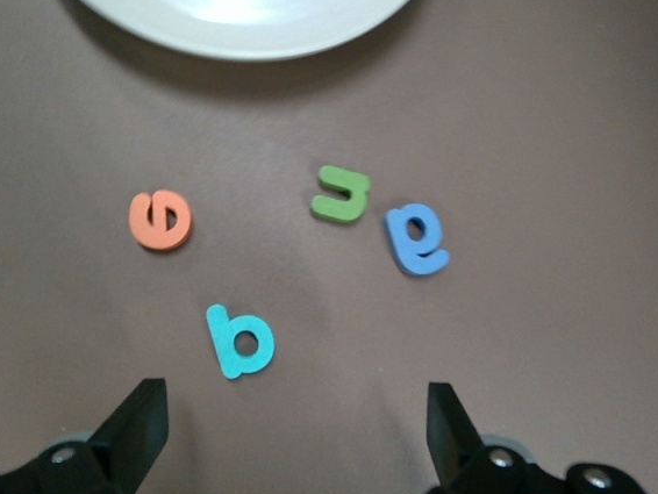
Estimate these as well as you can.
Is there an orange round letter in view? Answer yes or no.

Yes.

